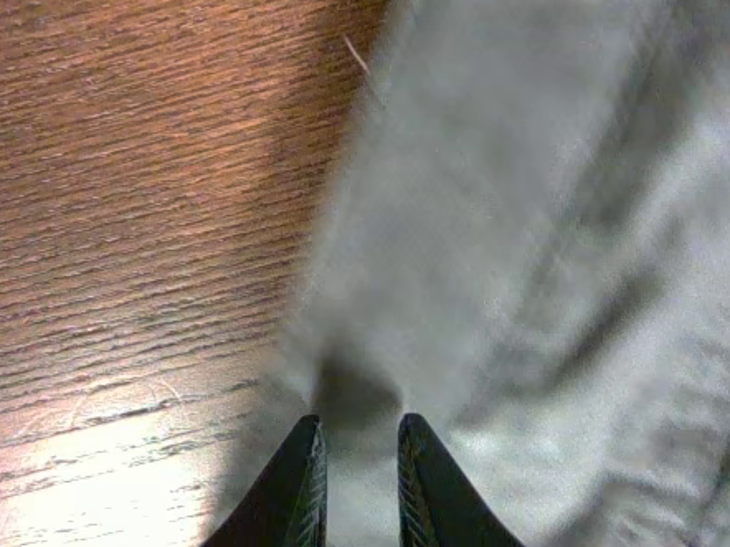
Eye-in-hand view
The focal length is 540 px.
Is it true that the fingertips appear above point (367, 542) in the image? Yep.
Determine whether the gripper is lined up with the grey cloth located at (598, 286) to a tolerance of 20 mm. Nope.
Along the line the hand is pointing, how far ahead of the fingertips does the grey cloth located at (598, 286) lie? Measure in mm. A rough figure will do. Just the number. 22
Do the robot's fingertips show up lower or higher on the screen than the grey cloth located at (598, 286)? Lower.
